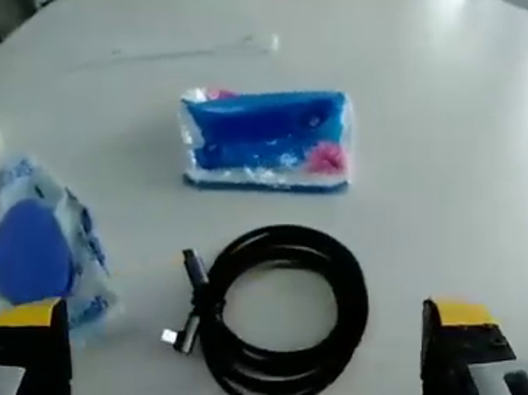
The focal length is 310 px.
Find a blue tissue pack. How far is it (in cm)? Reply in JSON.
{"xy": [274, 141], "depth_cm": 24.6}
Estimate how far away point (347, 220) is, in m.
0.206
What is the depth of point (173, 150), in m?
0.262
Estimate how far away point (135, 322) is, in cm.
17.0
